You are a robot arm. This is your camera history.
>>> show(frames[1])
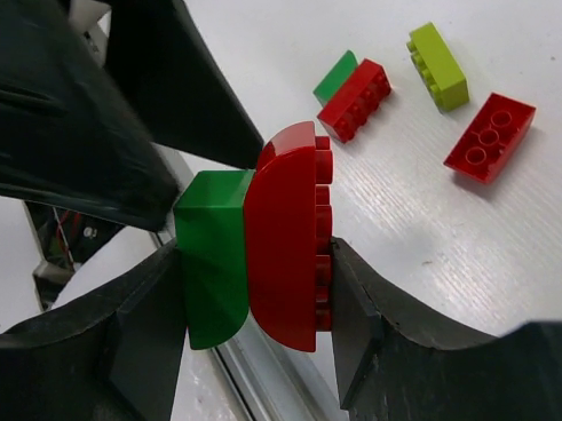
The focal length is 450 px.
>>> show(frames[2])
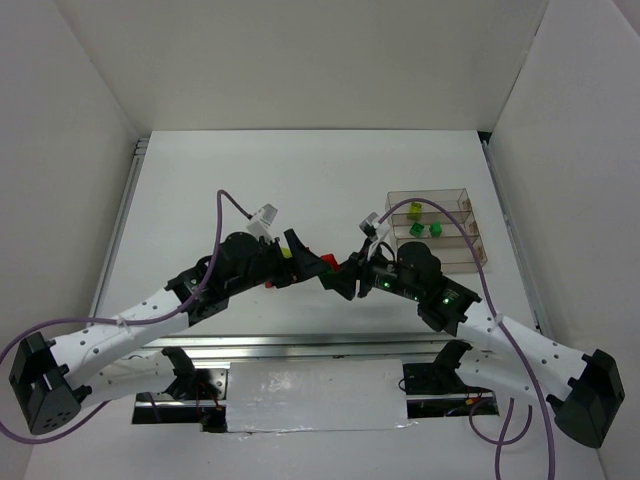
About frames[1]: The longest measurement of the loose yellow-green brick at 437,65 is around 2.7 inches.
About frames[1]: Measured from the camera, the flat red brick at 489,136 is 12.2 inches away.
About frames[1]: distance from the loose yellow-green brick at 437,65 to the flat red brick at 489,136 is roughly 2.6 inches
